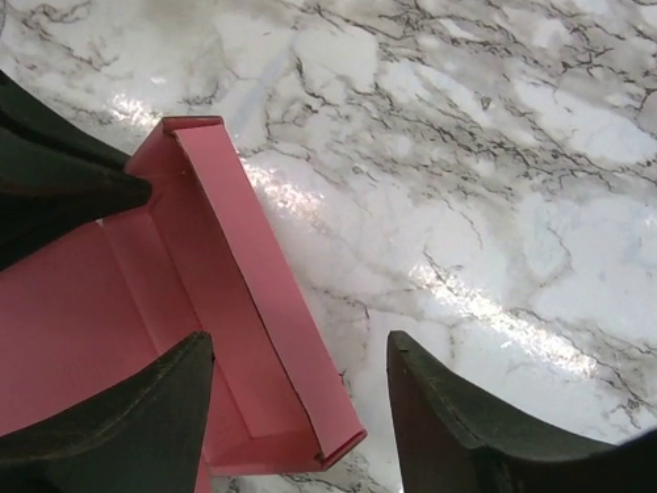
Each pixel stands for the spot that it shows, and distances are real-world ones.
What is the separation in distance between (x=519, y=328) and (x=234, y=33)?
197 mm

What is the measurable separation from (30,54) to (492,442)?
10.98 inches

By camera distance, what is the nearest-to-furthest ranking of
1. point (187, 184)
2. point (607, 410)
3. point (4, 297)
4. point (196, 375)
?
point (196, 375), point (4, 297), point (187, 184), point (607, 410)

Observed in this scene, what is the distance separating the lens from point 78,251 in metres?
0.211

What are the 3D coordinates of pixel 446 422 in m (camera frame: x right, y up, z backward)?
(0.019, -0.028, -0.081)

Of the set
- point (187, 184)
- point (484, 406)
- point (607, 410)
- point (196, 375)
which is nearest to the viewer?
point (484, 406)

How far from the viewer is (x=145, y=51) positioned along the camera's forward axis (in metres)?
0.255

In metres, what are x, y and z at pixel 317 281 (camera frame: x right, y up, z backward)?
(-0.005, -0.017, -0.245)

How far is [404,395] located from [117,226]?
162mm

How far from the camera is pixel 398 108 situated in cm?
25.2

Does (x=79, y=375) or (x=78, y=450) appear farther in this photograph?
(x=79, y=375)

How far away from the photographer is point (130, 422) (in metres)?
0.083

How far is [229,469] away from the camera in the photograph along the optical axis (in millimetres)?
215

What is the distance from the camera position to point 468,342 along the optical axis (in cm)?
24.2

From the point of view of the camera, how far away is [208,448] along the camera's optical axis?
22.6 centimetres

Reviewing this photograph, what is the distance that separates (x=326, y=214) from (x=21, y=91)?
0.440 feet

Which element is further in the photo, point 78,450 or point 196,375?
point 196,375

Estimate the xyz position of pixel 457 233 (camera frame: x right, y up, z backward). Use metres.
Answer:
(0.061, 0.006, -0.247)

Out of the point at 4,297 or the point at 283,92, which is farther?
the point at 283,92

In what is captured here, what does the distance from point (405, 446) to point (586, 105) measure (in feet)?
0.682

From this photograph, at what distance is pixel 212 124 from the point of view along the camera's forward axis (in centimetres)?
18.5

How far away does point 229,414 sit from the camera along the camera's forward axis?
0.759ft

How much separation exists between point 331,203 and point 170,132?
9.4 centimetres
